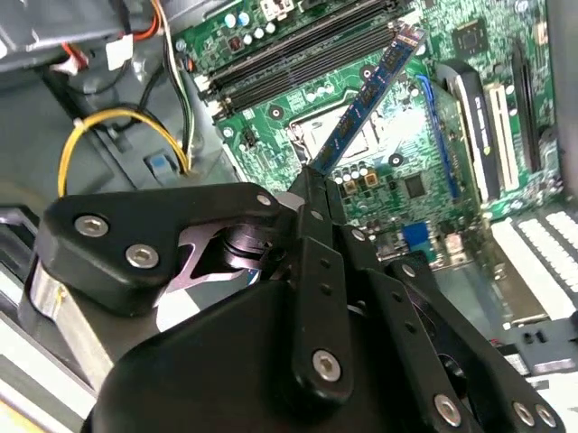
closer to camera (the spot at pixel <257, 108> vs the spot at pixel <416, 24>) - The spot at pixel <416, 24>.
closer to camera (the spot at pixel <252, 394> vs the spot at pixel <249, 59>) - The spot at pixel <252, 394>.
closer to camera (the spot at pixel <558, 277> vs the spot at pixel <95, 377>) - The spot at pixel <95, 377>.
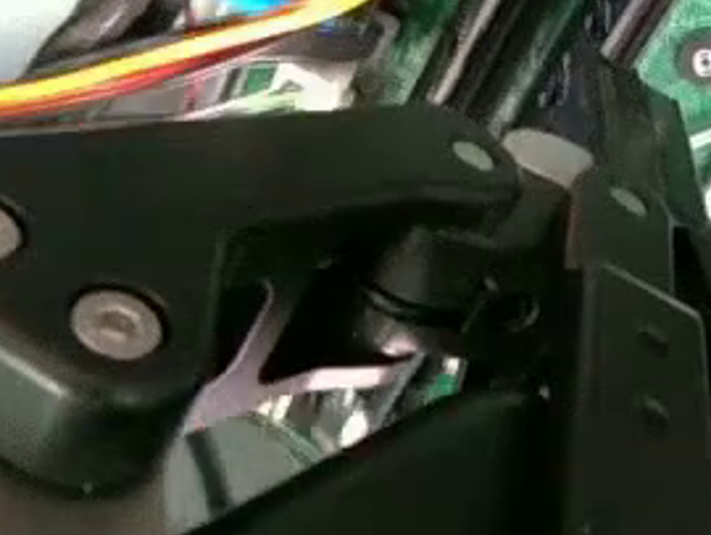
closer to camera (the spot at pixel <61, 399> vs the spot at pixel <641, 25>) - The spot at pixel <61, 399>.
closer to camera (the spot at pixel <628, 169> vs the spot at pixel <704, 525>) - The spot at pixel <704, 525>.
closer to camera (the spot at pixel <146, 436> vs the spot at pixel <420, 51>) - The spot at pixel <146, 436>.
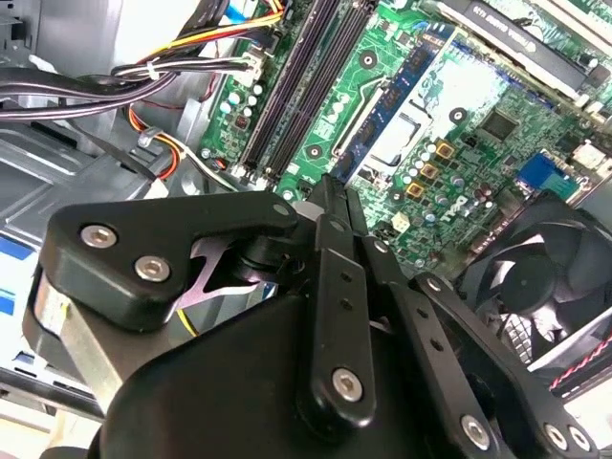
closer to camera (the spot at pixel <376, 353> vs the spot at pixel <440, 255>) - The spot at pixel <376, 353>.
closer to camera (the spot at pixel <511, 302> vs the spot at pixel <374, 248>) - The spot at pixel <374, 248>.
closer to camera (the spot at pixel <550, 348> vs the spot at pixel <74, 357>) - The spot at pixel <74, 357>.
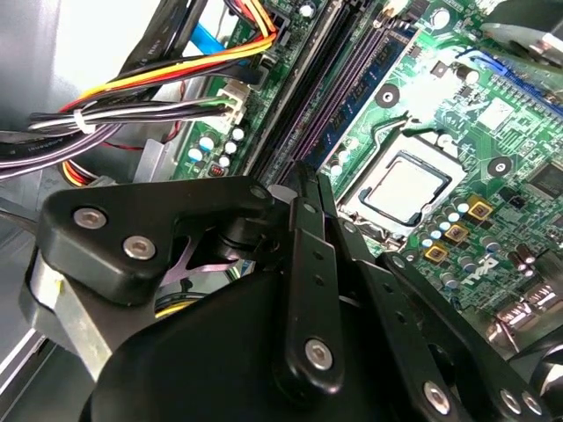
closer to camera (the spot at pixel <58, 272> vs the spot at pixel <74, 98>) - The spot at pixel <58, 272>.
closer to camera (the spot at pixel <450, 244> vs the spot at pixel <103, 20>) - The spot at pixel <103, 20>.
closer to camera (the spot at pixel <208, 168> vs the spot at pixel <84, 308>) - The spot at pixel <84, 308>.
